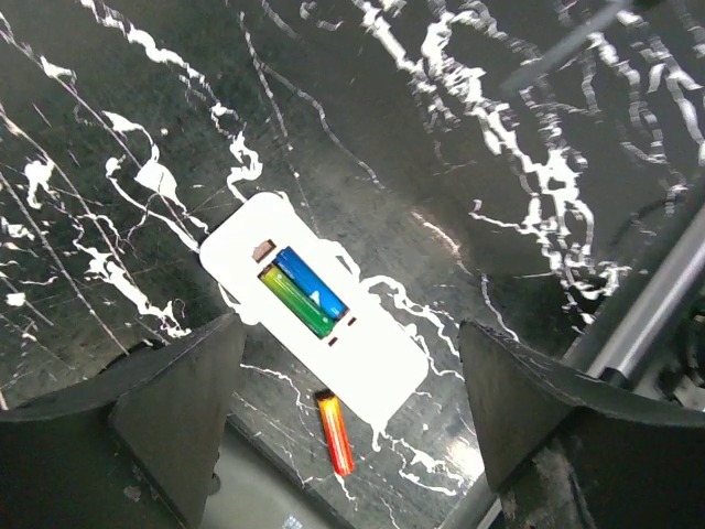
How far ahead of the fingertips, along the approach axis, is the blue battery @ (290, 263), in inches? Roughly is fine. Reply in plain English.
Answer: Depth-wise, along the approach, the blue battery @ (290, 263) lies in front of the fingers by 2 in.
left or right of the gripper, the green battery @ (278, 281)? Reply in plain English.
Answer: Compared with the jaws, the green battery @ (278, 281) is off to the left.
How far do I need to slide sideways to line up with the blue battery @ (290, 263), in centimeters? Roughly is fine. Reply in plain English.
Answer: The left/right gap between the gripper fingers and the blue battery @ (290, 263) measures 3 cm left.
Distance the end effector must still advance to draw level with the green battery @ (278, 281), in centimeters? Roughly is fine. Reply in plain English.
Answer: For the fingertips to be even with the green battery @ (278, 281), the arm must advance 5 cm.
